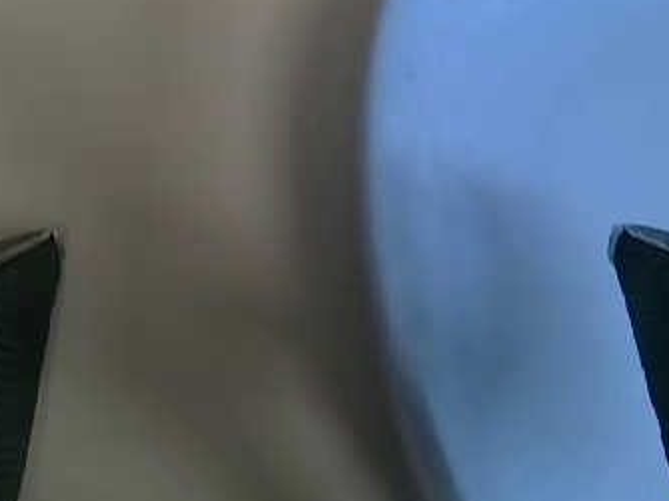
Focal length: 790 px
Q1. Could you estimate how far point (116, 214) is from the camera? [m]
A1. 0.110

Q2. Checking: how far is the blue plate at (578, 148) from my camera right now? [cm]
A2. 13.3

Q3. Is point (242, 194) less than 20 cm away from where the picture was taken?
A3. yes

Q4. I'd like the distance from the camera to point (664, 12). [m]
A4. 0.166

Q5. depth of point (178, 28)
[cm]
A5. 12.4

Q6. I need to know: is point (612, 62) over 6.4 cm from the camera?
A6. yes

